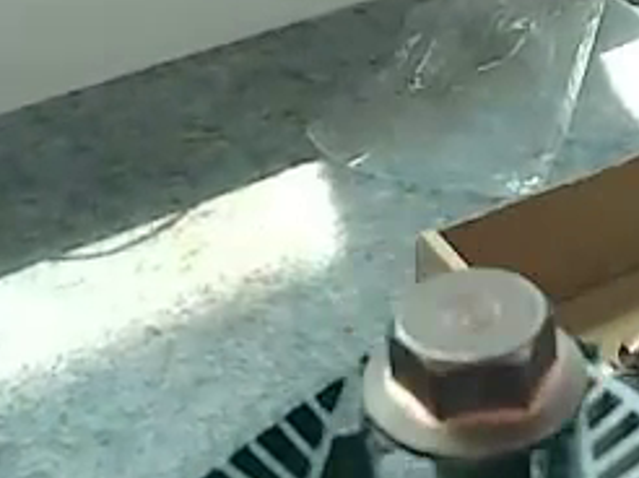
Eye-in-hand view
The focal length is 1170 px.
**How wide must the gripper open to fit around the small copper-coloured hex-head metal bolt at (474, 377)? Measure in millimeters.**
21 mm

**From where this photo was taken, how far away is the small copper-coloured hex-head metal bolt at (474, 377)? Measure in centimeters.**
10.6 cm

